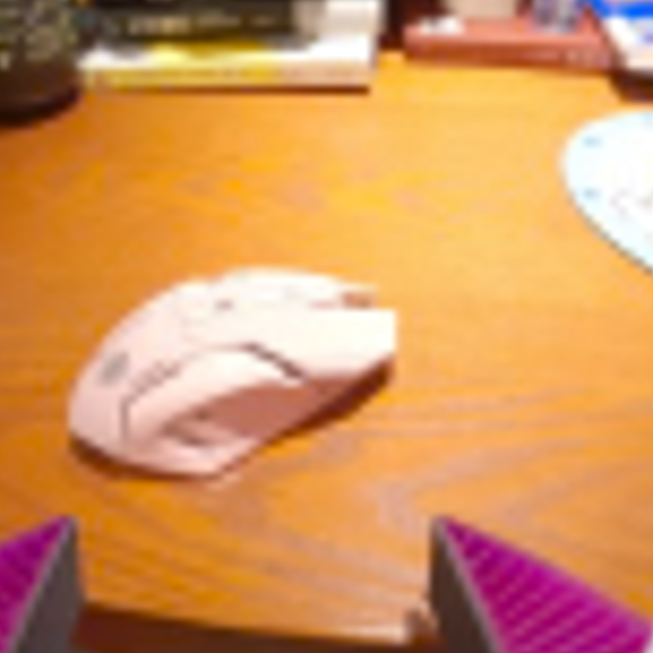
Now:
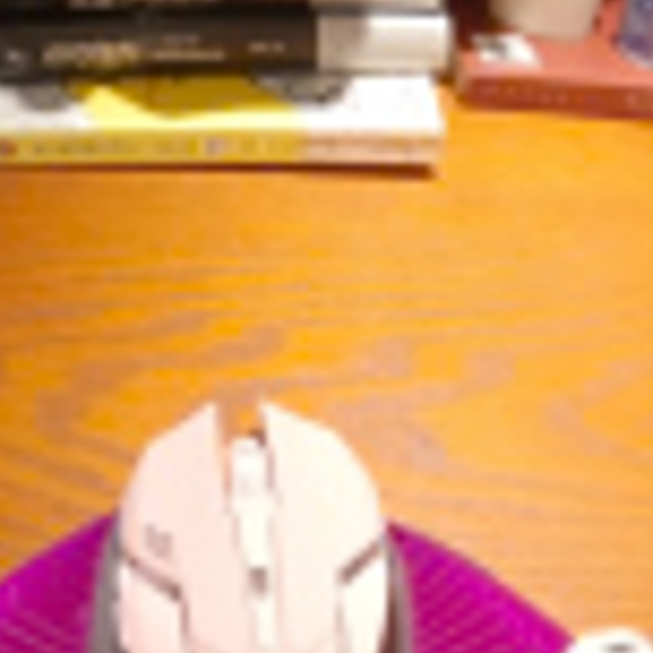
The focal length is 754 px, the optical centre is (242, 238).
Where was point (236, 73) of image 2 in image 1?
[246, 35]
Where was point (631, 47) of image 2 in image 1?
[542, 18]
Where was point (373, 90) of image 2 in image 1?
[331, 43]
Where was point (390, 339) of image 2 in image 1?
[308, 160]
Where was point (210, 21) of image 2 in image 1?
[231, 4]
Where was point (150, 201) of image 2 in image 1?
[185, 105]
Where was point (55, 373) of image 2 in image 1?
[112, 172]
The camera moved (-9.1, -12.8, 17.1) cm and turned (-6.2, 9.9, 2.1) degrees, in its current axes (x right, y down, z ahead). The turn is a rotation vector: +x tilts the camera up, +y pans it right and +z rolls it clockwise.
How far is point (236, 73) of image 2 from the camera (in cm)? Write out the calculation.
In image 1: (246, 35)
Lens distortion: small
With the camera's turn undone = (246, 35) rotated by (6.2, -9.9, -2.1) degrees = (103, -57)
Shift in x = 103 − 236 = -133 px
Pixels from centre = 103 − 242 = -139 px
Depth = (focal length × move right − pixels from centre × move ahead) ÷ shift = (754 × (-9.1) − (-139) × 17.1) ÷ (-133) = (-6861.4 − (-2376.9)) ÷ (-133) = -4484.5 ÷ (-133) = 33.7 cm
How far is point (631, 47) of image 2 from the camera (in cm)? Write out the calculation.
In image 1: (542, 18)
Lens distortion: too large to triangulate
Estimated depth ≈ 37.6 cm
